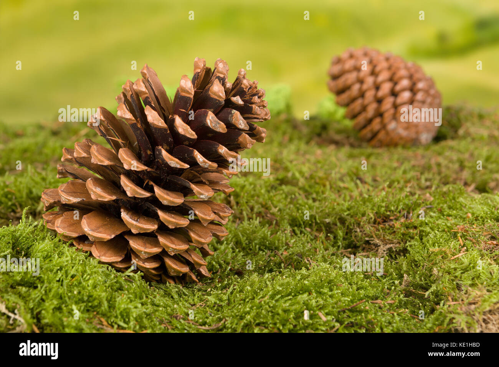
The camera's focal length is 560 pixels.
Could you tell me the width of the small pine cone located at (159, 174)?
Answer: 2.7 inches
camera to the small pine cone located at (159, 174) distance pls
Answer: 8.6 inches
